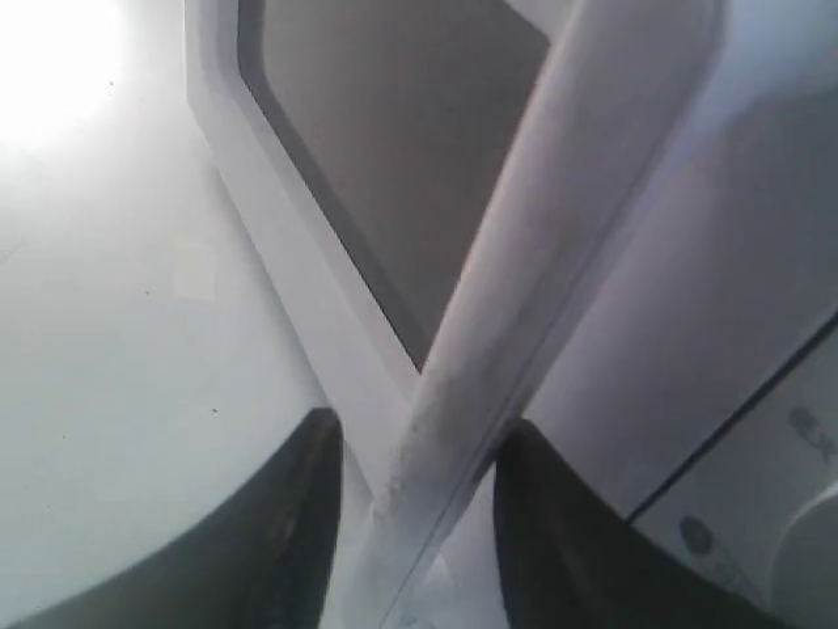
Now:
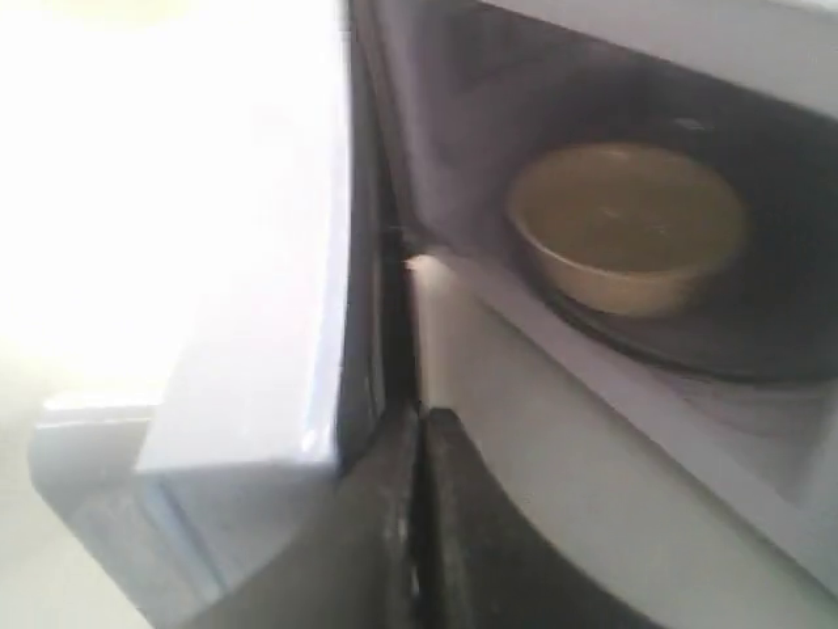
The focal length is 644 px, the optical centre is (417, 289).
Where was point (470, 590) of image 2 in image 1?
on the gripper
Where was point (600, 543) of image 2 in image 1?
hidden
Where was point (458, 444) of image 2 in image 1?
on the gripper
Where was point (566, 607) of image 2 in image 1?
on the gripper
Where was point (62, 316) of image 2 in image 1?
out of view
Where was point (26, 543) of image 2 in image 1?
out of view
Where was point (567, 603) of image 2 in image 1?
on the gripper
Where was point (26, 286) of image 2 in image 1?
out of view
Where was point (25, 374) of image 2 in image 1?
out of view
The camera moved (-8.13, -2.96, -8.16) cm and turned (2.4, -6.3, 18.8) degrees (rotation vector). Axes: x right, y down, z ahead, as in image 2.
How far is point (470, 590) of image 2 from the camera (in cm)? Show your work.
Match in image 1: it moves with the camera, so can't triangulate
Depth ~ 6.5 cm
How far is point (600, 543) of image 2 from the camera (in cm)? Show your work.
Match in image 1: hidden, so can't triangulate
Depth ~ 35.0 cm
